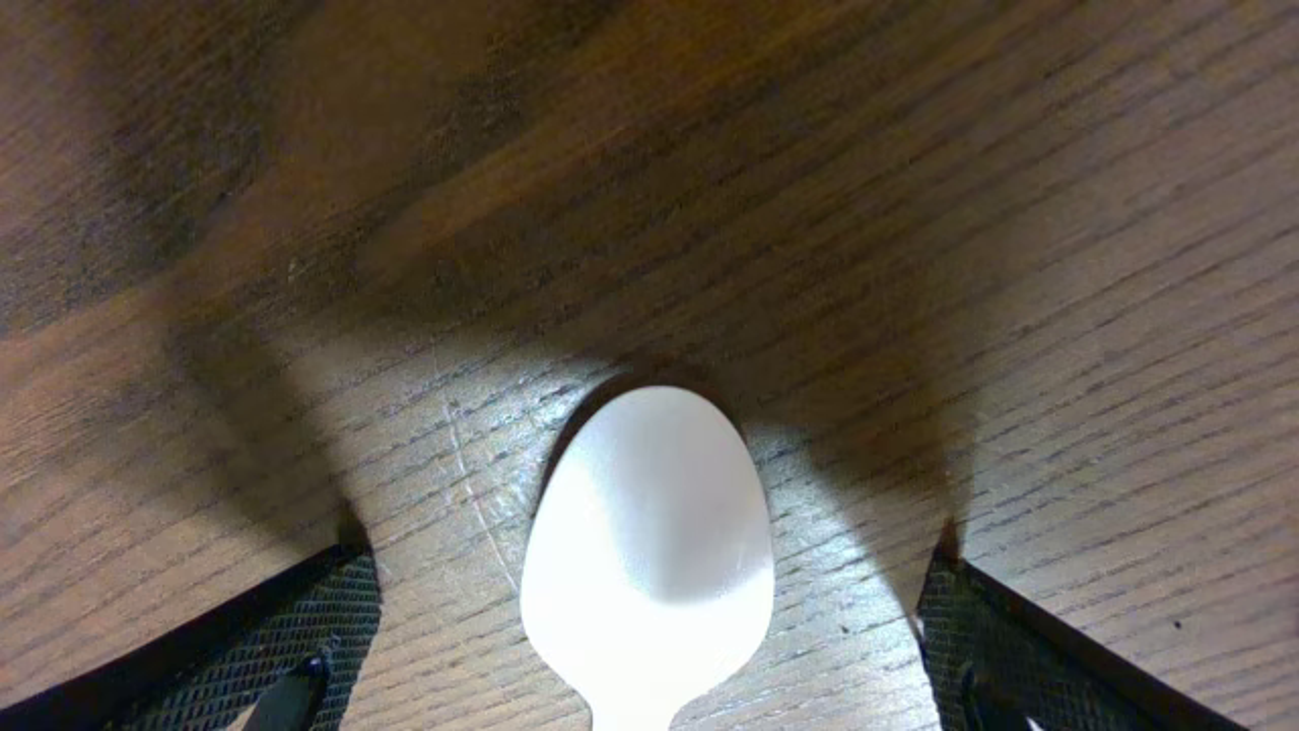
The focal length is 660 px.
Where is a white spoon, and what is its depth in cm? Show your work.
Location: (646, 597)
Endpoints: (526, 558), (772, 558)
Size in the image = 772 - 526 = 246 px
Actual size ~ 3.3 cm
Distance from the camera = focal length * actual size / size in the image = 660 * 3.3 / 246 = 8.9 cm
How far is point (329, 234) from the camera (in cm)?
7.4
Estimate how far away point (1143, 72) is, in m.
0.065
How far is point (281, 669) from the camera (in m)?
0.072
